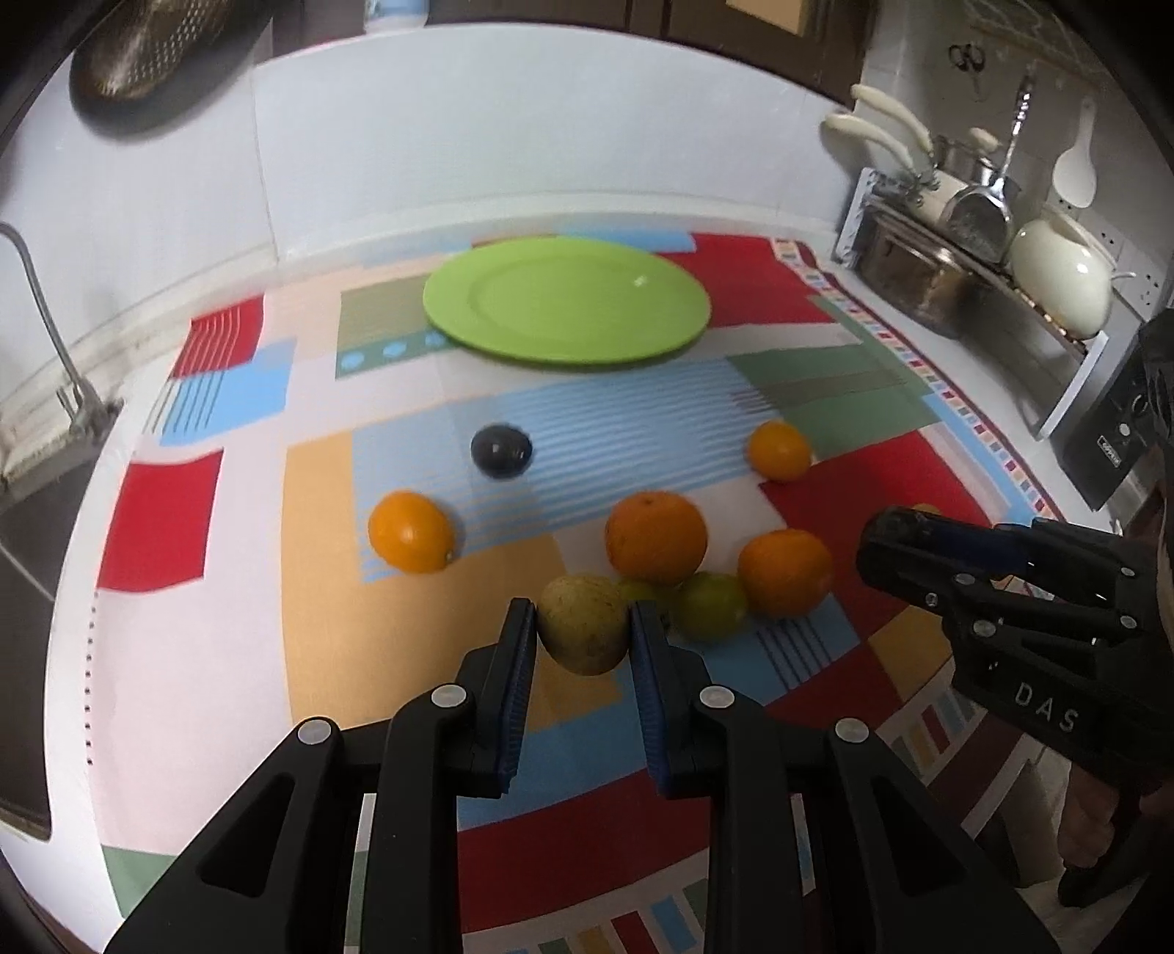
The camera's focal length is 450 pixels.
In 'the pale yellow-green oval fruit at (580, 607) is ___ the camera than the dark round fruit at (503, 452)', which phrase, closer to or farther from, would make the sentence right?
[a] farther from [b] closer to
[b]
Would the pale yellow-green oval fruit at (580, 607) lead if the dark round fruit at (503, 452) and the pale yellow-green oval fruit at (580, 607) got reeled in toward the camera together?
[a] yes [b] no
[a]
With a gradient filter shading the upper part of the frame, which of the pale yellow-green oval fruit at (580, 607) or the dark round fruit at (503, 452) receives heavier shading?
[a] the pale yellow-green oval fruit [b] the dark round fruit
[b]
